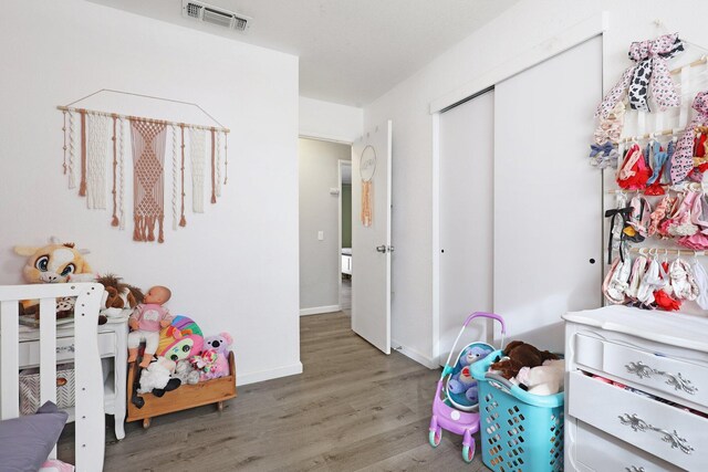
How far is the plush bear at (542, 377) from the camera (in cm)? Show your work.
Edge pixels: (512, 380), (564, 377)
Real span ≈ 22.5 cm
Span in the image = √((564 - 512)² + (380 - 377)²) = 52 px
Focal length ≈ 340 px
Distance from the camera = focal length × real span / span in the image = 340 × 22.5 / 52 = 147.1 cm
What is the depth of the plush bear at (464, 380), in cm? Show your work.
Edge pixels: (479, 342), (458, 404)
Real span ≈ 37.6 cm
Span in the image = √((479 - 458)² + (404 - 342)²) = 65 px
Distance from the camera = focal length × real span / span in the image = 340 × 37.6 / 65 = 196.7 cm
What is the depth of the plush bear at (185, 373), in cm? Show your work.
Edge pixels: (173, 374), (200, 374)
Real span ≈ 15.9 cm
Span in the image = 200 - 173 = 27 px
Distance from the camera = focal length × real span / span in the image = 340 × 15.9 / 27 = 200.2 cm
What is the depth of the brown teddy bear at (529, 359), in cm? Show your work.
Edge pixels: (491, 369), (560, 358)
Real span ≈ 33.5 cm
Span in the image = √((560 - 491)² + (369 - 358)²) = 70 px
Distance from the camera = focal length × real span / span in the image = 340 × 33.5 / 70 = 162.7 cm
